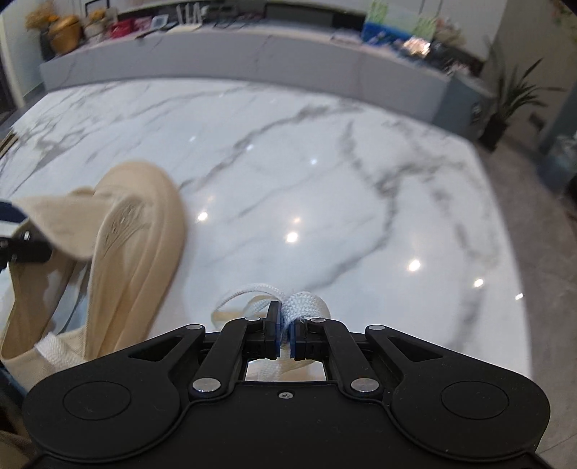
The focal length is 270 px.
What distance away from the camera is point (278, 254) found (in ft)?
0.828

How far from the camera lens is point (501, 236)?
301 mm

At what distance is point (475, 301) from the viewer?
0.240m

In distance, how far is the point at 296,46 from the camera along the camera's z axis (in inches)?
43.66

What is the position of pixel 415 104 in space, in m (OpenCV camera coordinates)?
(0.691, -0.746, 1.194)

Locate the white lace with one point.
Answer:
(305, 305)

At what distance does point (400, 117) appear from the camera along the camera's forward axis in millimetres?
441

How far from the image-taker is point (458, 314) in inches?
9.09

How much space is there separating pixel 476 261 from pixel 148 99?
1.947 feet

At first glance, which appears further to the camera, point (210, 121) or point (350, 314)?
point (210, 121)

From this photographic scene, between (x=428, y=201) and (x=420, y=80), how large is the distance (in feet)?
3.924

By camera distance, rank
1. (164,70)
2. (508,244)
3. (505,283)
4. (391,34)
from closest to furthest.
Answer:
1. (505,283)
2. (508,244)
3. (391,34)
4. (164,70)

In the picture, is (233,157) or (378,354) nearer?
(378,354)

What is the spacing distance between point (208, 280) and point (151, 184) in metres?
0.099

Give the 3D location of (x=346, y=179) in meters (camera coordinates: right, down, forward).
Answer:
(0.074, -0.077, 0.320)

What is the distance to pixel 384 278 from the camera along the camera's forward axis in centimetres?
24.8

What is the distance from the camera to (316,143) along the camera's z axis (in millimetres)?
356

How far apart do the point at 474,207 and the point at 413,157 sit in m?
0.122
